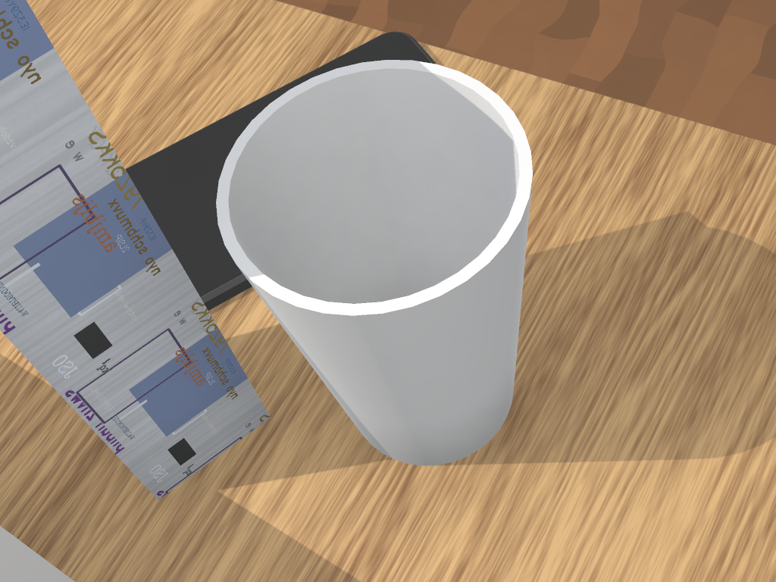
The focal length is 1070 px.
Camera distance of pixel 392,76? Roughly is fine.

27 cm

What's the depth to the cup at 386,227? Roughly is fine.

31 cm

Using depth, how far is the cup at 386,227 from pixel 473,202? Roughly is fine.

3 cm

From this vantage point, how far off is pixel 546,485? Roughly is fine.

32 cm

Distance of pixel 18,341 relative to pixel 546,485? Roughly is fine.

16 cm

